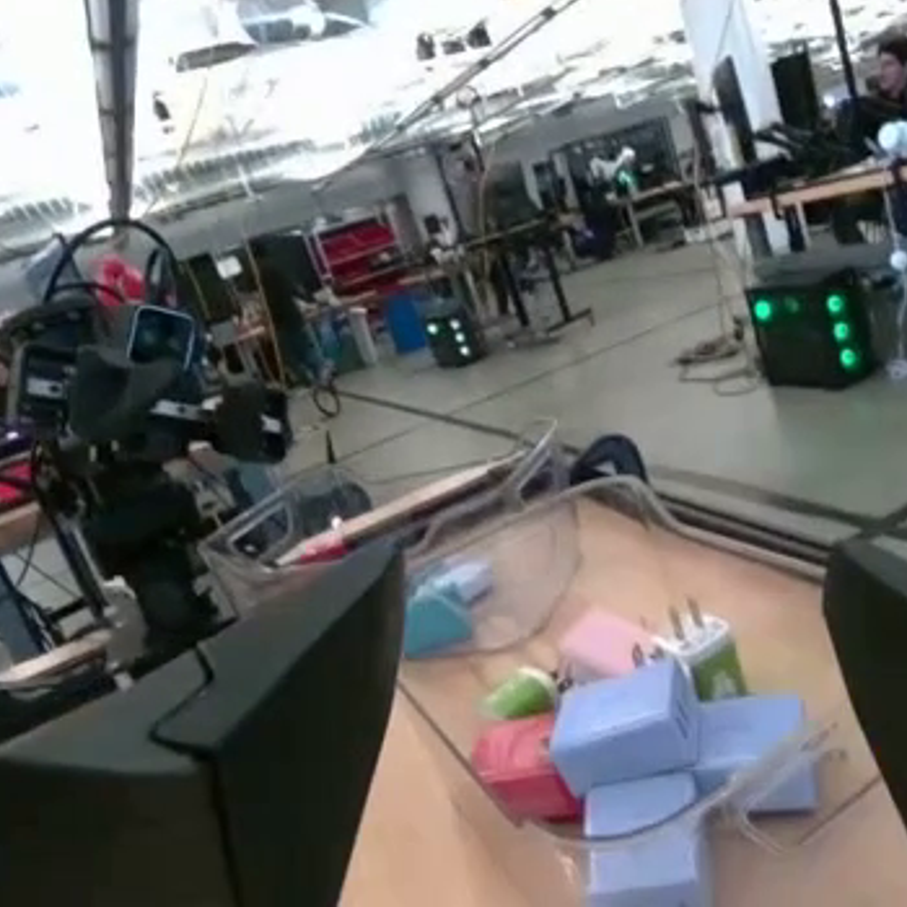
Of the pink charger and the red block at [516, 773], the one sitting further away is the pink charger.
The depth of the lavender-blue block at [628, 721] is 342 mm.
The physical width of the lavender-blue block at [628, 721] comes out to 42 mm.
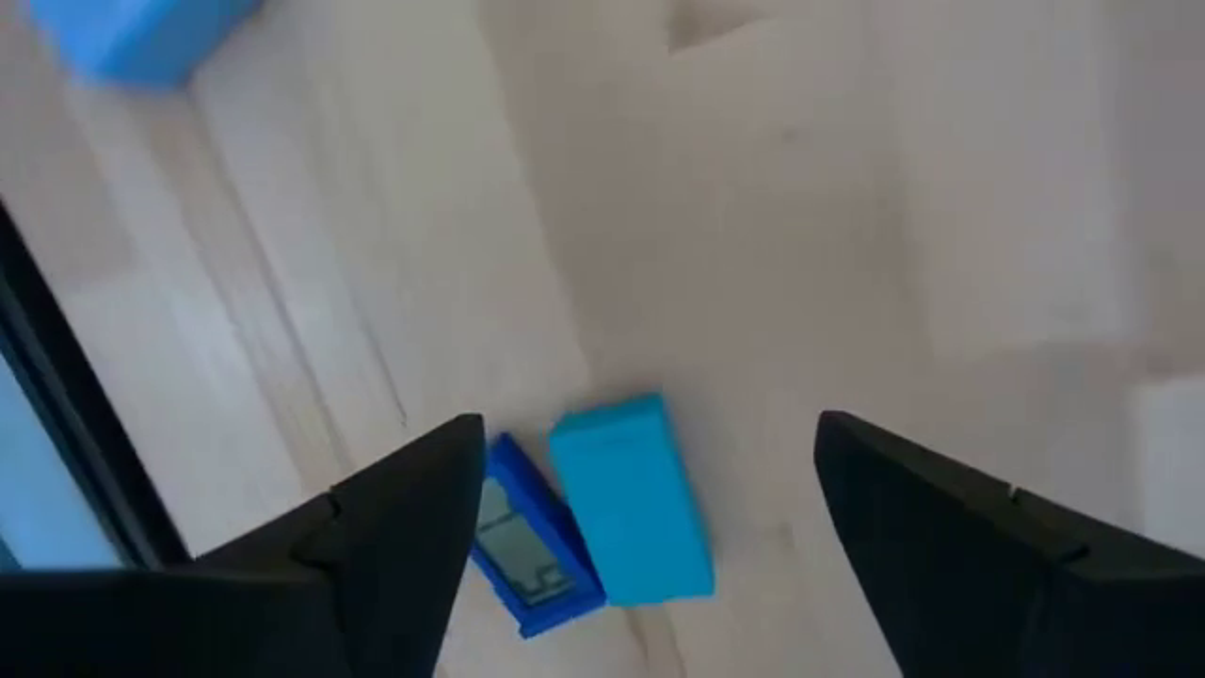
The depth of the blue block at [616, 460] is 177 mm.
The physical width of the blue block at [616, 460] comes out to 35 mm.
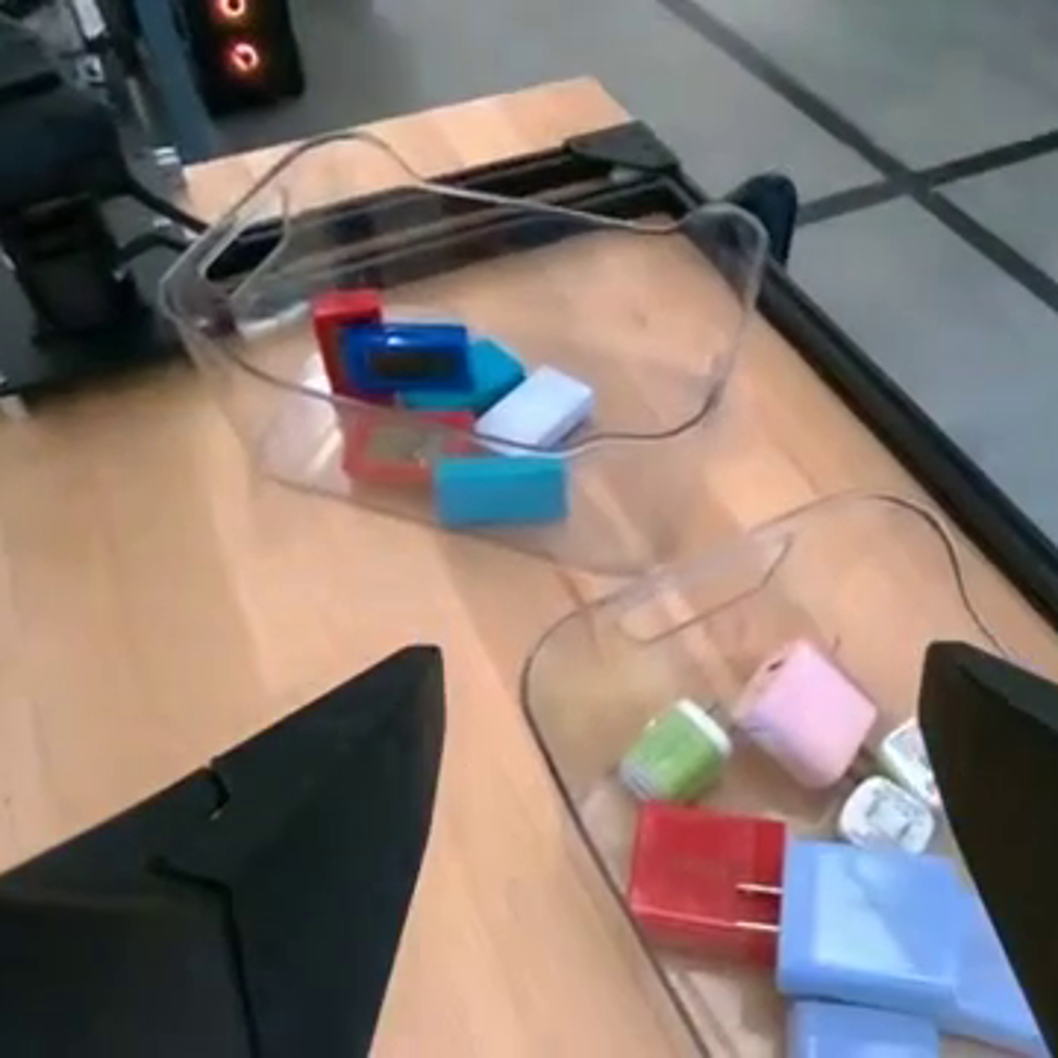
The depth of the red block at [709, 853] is 348 mm.
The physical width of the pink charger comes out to 48 mm.
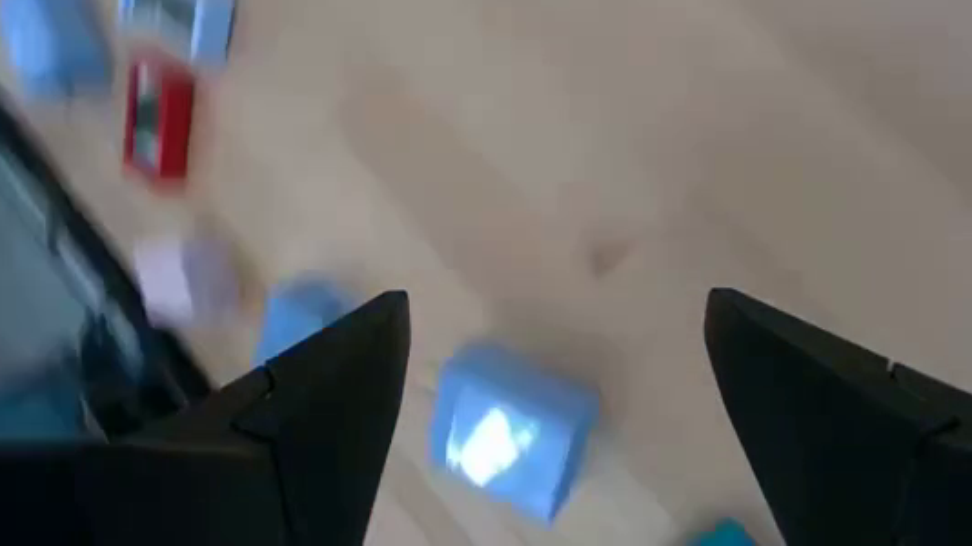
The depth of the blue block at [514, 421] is 208 mm.
